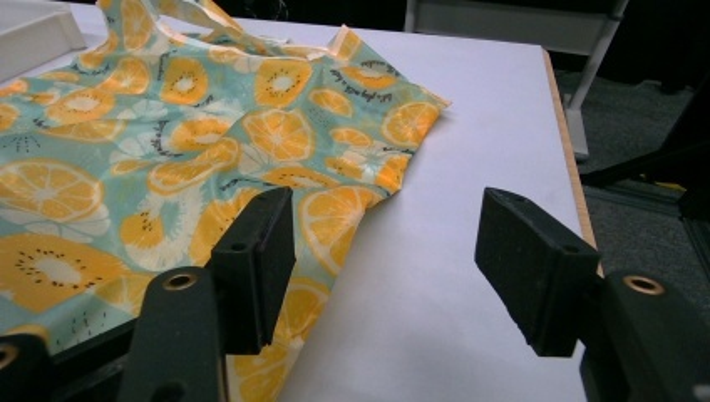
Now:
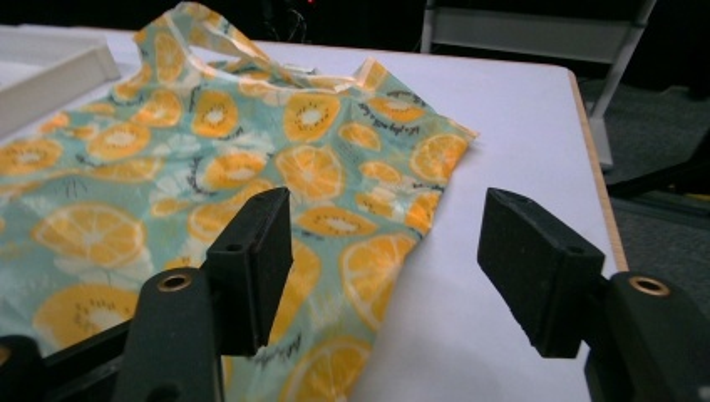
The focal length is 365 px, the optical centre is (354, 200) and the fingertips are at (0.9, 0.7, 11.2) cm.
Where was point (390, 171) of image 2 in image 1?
[361, 136]
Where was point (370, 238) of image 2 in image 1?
[333, 188]
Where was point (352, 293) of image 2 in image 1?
[310, 237]
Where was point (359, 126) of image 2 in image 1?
[330, 92]
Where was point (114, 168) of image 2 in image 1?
[72, 127]
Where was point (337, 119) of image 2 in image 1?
[308, 84]
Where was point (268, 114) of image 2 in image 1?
[239, 81]
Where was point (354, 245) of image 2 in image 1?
[315, 193]
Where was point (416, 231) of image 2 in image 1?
[383, 189]
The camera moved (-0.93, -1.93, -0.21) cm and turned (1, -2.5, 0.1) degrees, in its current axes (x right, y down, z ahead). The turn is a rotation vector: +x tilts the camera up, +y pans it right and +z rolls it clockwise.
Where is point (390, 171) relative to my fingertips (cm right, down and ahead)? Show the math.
Same point in image 1: (361, 136)
Lens distortion: small
Without the rotation = (361, 136) rotated by (-1, 2.5, -0.1) degrees = (377, 142)
Disparity in y = 142 - 171 = -29 px
Pixels from centre = 142 - 200 = -58 px
Depth = (focal length × move down - pixels from centre × move ahead) / disparity = (365 × (-1.93) - (-58) × (-0.21)) / (-29) = (-704.45 - 12.18) / (-29) = -716.63 / (-29) = 24.7 cm
Right of the camera = (x - centre x) × depth / focal length = (390 - 354) × 24.7 / 365 = 2.4 cm
Down from the camera = (y - centre y) × depth / focal length = (171 - 200) × 24.7 / 365 = -2.0 cm
Offset = (right, down, depth) - fingertips = (2.4, -2.0, 24.7) - (0.9, 0.7, 11.2) = (1.5, -2.7, 13.5) cm
Between the fingers? no
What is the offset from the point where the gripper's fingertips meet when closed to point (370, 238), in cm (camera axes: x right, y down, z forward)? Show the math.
Same point in image 1: (333, 188)
Lens distortion: small
Without the rotation = (333, 188) rotated by (-1, 2.5, -0.1) degrees = (349, 194)
Disparity in y = 194 - 238 = -44 px
Pixels from centre = 194 - 200 = -6 px
Depth = (focal length × move down - pixels from centre × move ahead) / disparity = (365 × (-1.93) - (-6) × (-0.21)) / (-44) = (-704.45 - 1.26) / (-44) = -705.71 / (-44) = 16.0 cm
Right of the camera = (x - centre x) × depth / focal length = (370 - 354) × 16.0 / 365 = 0.7 cm
Down from the camera = (y - centre y) × depth / focal length = (238 - 200) × 16.0 / 365 = 1.7 cm
Offset = (right, down, depth) - fingertips = (0.7, 1.7, 16.0) - (0.9, 0.7, 11.2) = (-0.2, 1.0, 4.8) cm
Between the fingers? no
